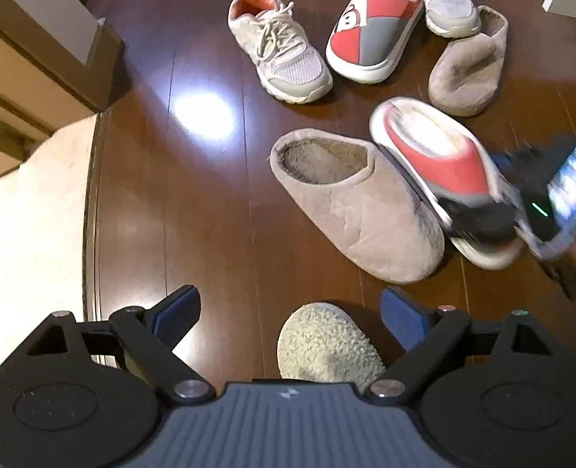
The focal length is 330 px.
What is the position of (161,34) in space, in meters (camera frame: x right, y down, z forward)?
(-0.273, -0.421, 0.581)

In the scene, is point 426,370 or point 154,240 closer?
point 426,370

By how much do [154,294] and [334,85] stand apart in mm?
423

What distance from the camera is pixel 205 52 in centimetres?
54.4

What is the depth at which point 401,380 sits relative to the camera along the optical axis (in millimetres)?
63

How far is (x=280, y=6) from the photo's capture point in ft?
1.387

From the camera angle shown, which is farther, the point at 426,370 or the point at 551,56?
the point at 551,56

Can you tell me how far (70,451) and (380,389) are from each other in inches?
2.35

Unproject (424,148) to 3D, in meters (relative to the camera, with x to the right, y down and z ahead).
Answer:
(0.156, -0.097, 0.350)

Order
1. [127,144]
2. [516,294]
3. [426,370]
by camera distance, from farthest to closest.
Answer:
[127,144], [516,294], [426,370]

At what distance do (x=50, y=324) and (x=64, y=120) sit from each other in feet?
2.198

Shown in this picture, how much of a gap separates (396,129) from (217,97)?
0.309 metres

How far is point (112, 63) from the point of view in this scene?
580mm

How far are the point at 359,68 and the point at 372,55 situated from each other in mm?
28

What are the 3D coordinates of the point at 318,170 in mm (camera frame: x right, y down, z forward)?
(41, -85, 438)

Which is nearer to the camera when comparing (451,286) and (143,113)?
(451,286)

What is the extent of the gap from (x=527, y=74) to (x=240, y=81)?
1.673ft

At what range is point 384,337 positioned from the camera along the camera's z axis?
1.322ft

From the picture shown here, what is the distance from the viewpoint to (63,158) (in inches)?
21.94

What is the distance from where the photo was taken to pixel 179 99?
1.744ft

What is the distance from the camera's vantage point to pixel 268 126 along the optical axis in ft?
1.599

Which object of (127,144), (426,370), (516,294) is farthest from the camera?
(127,144)

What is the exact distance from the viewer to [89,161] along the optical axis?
541 millimetres
